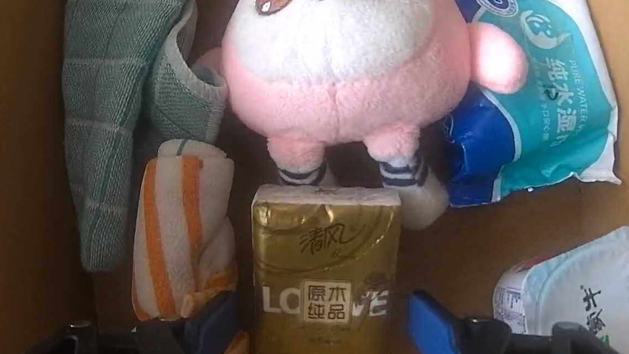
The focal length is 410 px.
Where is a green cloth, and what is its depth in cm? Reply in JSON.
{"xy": [121, 76], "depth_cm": 14.2}
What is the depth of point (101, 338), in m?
0.09
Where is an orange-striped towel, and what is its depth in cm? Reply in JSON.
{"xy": [182, 235], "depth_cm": 14.2}
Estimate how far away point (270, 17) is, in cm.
12.5
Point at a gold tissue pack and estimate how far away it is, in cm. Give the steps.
Position in the image: (323, 279)
Edge pixels: (254, 277), (395, 280)
Size in the image = sqrt((395 - 254)^2 + (280 - 277)^2) = 141 px
True size: about 4.7 cm
Depth = focal length * true size / size in the image = 410 * 4.7 / 141 = 13.7 cm
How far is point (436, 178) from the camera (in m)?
0.16
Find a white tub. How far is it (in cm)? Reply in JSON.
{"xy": [588, 296], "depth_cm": 12.7}
